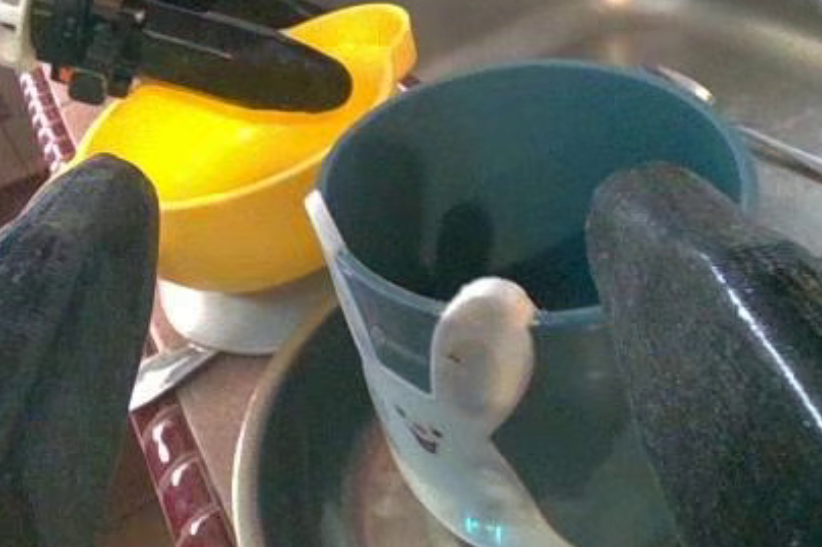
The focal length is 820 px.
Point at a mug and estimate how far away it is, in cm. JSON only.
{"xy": [450, 200], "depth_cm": 20.7}
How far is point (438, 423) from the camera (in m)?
0.154
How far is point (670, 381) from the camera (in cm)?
8.0
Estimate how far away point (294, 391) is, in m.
0.224
